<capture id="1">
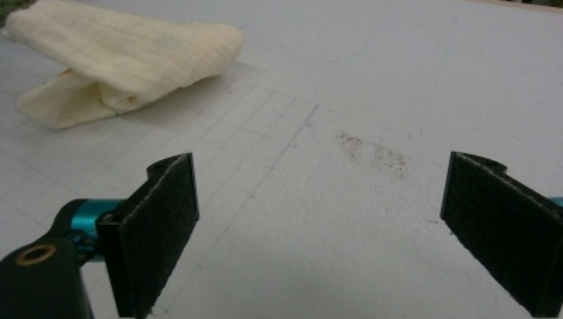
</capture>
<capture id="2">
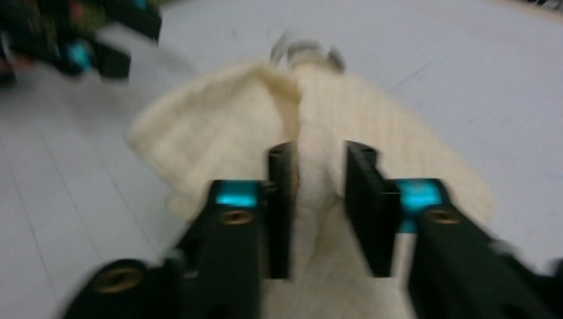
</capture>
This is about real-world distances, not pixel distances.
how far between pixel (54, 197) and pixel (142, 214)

0.059 meters

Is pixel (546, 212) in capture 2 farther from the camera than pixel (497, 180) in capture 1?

yes

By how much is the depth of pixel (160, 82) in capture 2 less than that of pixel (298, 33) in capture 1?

0.059 meters

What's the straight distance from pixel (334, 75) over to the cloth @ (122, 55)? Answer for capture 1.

0.162 meters

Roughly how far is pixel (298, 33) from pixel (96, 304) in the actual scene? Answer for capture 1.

0.283 meters

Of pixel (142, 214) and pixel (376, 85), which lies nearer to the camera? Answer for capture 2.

pixel (142, 214)

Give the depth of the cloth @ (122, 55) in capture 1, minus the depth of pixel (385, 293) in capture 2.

0.079 meters

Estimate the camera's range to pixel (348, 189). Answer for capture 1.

0.180 meters

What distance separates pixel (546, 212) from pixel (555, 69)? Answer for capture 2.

0.154 meters

